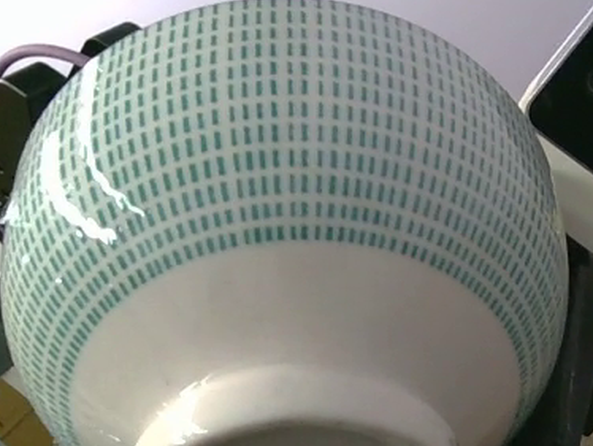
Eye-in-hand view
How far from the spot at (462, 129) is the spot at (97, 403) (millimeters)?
Approximately 67mm.
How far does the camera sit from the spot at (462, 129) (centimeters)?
Depth: 9.2cm.
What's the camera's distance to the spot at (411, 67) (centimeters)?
9.5cm or so.
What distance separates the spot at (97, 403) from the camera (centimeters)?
Roughly 9.2cm.
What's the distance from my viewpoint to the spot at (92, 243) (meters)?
About 0.089m.
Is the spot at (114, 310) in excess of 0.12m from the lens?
no
